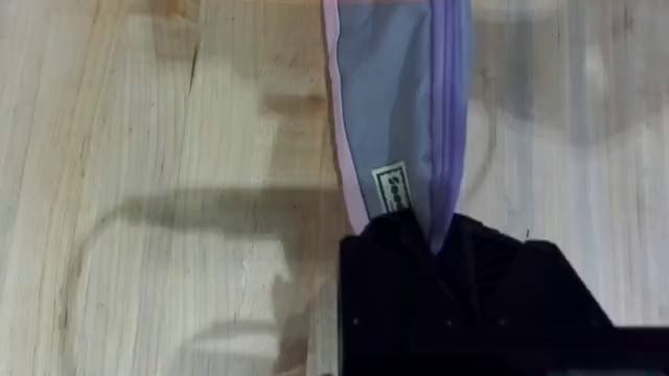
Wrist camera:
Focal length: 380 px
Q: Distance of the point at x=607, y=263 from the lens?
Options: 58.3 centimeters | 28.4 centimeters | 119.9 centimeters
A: 28.4 centimeters
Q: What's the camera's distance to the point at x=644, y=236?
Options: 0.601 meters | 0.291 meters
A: 0.291 meters
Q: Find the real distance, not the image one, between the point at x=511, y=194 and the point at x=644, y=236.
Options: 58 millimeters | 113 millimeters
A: 113 millimeters
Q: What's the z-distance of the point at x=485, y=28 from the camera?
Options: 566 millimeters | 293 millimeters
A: 293 millimeters
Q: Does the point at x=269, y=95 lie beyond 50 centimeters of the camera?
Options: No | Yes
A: No
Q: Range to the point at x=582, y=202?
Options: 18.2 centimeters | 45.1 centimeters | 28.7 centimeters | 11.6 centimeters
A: 28.7 centimeters
